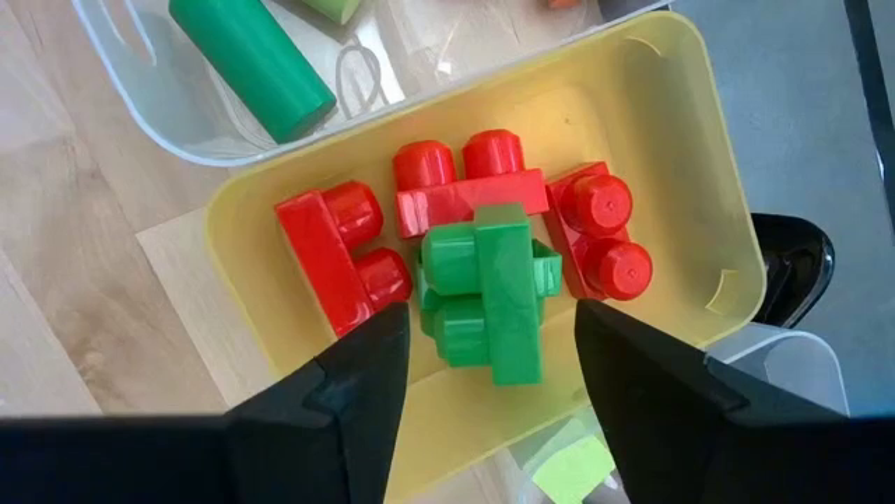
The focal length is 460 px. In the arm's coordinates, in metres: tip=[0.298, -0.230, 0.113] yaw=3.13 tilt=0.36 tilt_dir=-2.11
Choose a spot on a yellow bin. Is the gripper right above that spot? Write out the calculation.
Yellow bin: pixel (657, 168)
Where the gripper would land: (447, 294)
Offset right in the image ≈ 0.104 m
Offset up in the image ≈ 0.051 m
Image right, in the arm's axes = (cos(yaw), sin(yaw)) = (cos(3.13), sin(3.13)) = (-1.000, 0.012)
Image up, in the arm's axes = (-sin(yaw), cos(yaw)) = (-0.012, -1.000)
Move = offset right × image right + offset up × image up = 0.104 × (-1.000, 0.012) + 0.051 × (-0.012, -1.000) = (-0.105, -0.050) m
Target = tip + move = (0.298, -0.230) + (-0.105, -0.050) = (0.193, -0.280) m
Length of the move = √((-0.105)² + (-0.050)²) = 0.116 m
Lined up (within 0.02 m)? 0.116 ≥ 0.02, so no
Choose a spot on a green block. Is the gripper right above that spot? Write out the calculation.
Green block: pixel (497, 296)
Where the gripper would land: (447, 294)
Offset right in the image ≈ 0.016 m
Offset up in the image ≈ 0.000 m
Image right, in the arm's axes = (cos(yaw), sin(yaw)) = (cos(3.13), sin(3.13)) = (-1.000, 0.012)
Image up, in the arm's axes = (-sin(yaw), cos(yaw)) = (-0.012, -1.000)
Move = offset right × image right + offset up × image up = 0.016 × (-1.000, 0.012) + 0.000 × (-0.012, -1.000) = (-0.016, 0.000) m
Target = tip + move = (0.298, -0.230) + (-0.016, 0.000) = (0.282, -0.230) m
Length of the move = √((-0.016)² + 0.000²) = 0.016 m
Lined up (within 0.02 m)? 0.016 < 0.02, so yes
